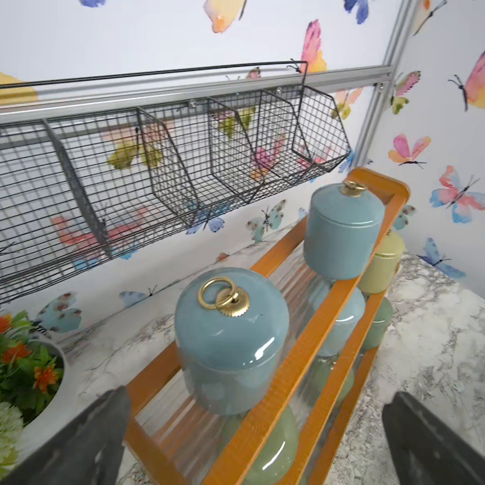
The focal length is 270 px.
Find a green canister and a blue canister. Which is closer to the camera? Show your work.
Green canister: at (378, 332), depth ≈ 51.0 cm
Blue canister: at (233, 308), depth ≈ 16.7 cm
Comparison: 16.7 < 51.0
Answer: blue canister
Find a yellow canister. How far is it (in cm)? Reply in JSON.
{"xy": [381, 270], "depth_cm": 44.3}
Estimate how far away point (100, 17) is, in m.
0.324
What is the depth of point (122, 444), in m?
0.090
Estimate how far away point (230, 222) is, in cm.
68.5
